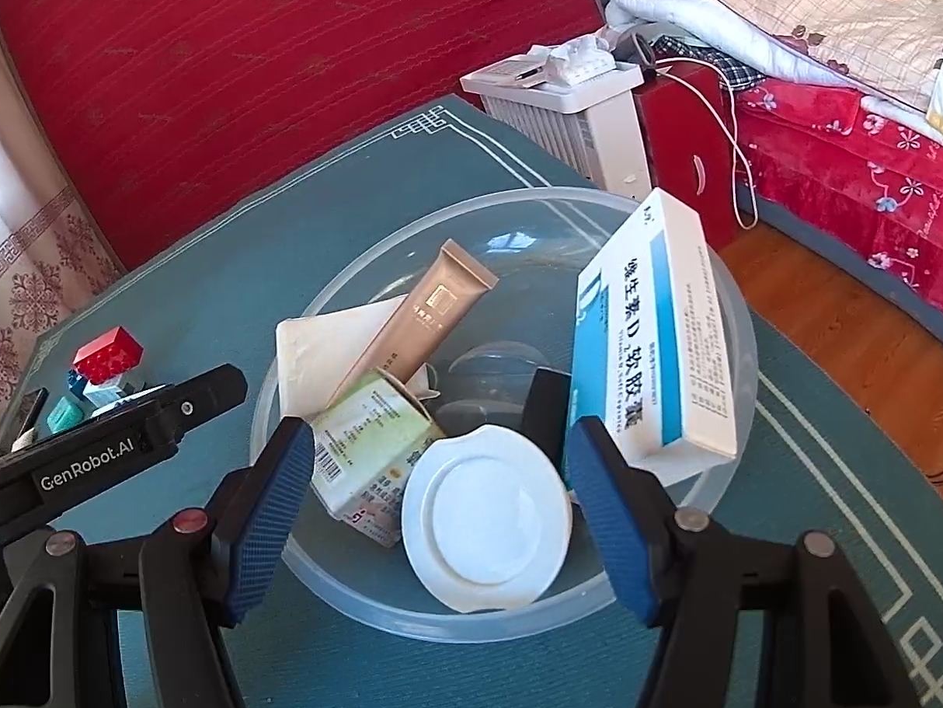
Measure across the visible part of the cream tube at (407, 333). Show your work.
Real size ≈ 2.4 cm
Edge pixels: (389, 318), (431, 353)
Apparent size = √((431 − 389)² + (353 − 318)²) = 55 px
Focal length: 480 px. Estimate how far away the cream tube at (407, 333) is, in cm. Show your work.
Depth = focal length × real size ÷ apparent size = 480 × 2.4 ÷ 55 = 20.9 cm
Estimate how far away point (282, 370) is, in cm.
22.3
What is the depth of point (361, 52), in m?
1.171
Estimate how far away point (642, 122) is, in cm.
88.4
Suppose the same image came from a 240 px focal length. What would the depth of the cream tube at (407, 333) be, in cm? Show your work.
Depth = focal length × real size ÷ apparent size = 240 × 2.4 ÷ 55 = 10.5 cm
